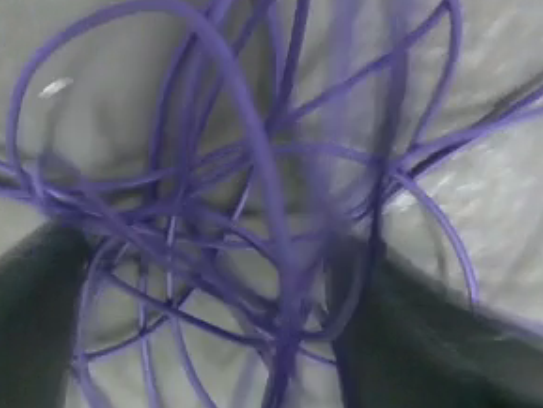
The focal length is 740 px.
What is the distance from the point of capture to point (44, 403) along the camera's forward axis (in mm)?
116

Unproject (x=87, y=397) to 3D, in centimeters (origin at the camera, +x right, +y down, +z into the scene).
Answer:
(-4.1, 4.3, 16.5)

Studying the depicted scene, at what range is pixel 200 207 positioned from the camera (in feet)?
0.486

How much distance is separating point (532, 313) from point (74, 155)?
10.8 centimetres

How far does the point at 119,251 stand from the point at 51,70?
0.039 m

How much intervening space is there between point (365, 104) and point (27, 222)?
0.241 feet

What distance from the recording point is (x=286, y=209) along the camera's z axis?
151 millimetres

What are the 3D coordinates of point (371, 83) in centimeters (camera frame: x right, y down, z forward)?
(1.9, -2.4, 14.7)

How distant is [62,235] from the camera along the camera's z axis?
13.0 cm

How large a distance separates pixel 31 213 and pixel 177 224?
31mm

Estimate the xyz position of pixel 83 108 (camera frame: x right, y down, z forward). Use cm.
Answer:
(-3.7, -1.9, 14.2)

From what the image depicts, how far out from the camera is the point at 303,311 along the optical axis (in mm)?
160

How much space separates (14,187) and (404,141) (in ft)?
0.264

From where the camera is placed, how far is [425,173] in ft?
0.516

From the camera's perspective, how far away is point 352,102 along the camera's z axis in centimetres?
14.7

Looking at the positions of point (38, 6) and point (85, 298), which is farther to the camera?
point (85, 298)

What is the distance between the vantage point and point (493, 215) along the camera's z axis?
164 millimetres

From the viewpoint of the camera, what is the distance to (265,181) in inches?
5.85

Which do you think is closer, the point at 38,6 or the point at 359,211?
the point at 38,6

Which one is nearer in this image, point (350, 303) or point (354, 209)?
point (350, 303)
